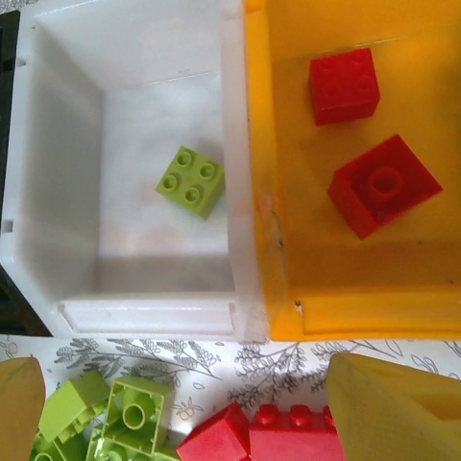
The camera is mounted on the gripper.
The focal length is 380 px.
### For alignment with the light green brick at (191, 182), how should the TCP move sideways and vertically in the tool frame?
Shift it 0.6 centimetres right and 0.4 centimetres up.

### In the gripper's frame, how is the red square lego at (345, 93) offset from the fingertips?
The gripper should go 8.8 centimetres right, 5.4 centimetres up and 14.0 centimetres forward.

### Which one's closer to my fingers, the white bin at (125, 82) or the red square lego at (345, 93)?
The red square lego is nearest.

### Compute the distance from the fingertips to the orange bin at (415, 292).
roughly 11.5 centimetres

